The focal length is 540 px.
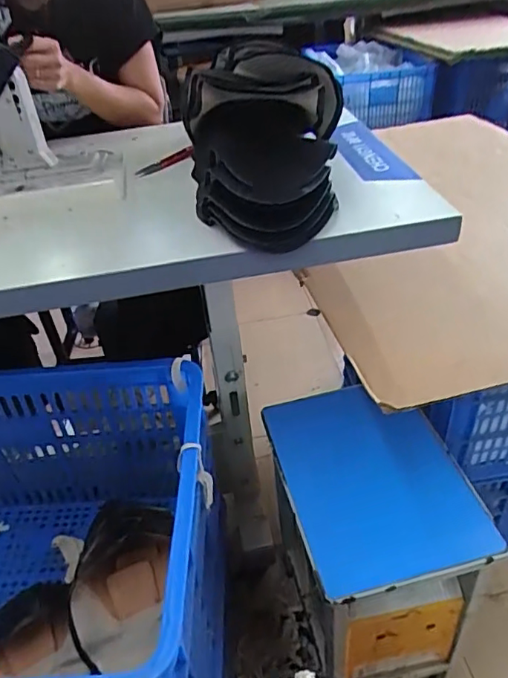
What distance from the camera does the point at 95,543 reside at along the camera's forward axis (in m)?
0.773

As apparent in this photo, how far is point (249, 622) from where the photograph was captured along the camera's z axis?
99.1cm

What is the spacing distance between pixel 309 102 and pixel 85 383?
0.492m

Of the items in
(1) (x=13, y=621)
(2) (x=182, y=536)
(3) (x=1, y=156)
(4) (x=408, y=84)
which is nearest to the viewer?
(2) (x=182, y=536)

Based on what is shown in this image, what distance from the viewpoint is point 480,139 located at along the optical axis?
1294 millimetres

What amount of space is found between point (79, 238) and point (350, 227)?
39.6cm

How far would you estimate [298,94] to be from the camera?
69.4 cm

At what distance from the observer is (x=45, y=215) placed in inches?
30.29

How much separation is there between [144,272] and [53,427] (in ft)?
1.113

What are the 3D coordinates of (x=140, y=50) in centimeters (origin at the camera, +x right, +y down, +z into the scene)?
(-19.2, -49.0, 92.2)

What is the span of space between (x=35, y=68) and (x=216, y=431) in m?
0.671

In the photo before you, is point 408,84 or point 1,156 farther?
point 408,84

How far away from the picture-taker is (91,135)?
96.9 centimetres

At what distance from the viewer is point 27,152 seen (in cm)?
81.5

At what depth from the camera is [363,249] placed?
0.656 metres

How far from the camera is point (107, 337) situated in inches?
62.83

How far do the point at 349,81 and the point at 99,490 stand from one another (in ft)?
5.339

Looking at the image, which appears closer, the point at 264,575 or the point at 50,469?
the point at 50,469

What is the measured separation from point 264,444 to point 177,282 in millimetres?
811

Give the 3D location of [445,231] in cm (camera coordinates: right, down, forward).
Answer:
(23.3, -13.1, 66.2)

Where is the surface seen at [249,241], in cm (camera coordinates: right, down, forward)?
(-0.6, -11.5, 64.4)

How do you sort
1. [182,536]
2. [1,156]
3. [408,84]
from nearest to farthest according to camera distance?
[182,536]
[1,156]
[408,84]
